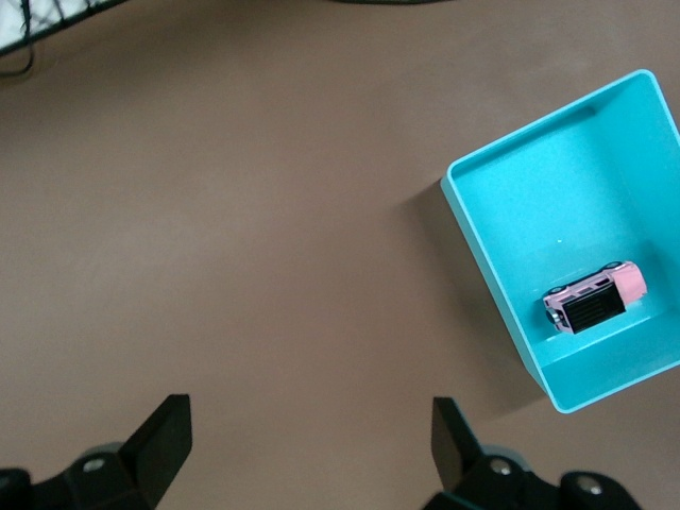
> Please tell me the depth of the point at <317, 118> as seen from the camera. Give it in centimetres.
Around 55.3 centimetres.
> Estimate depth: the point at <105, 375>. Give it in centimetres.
59.7 centimetres.
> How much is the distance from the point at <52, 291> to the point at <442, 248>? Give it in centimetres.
55.9 centimetres
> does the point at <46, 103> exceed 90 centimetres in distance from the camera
no
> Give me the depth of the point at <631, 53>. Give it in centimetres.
It's about 53.2 centimetres away.
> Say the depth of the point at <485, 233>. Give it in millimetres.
561 millimetres, roughly.
